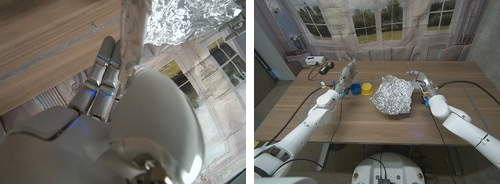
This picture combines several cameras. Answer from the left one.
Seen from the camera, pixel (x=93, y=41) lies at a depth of 13.5 in.
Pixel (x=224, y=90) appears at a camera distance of 22.7 in.
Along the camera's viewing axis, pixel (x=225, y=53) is 24.3 in out.
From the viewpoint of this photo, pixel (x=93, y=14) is 9.6 in away.
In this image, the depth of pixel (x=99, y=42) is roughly 14.6 in.
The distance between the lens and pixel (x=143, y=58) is 23.0 in.
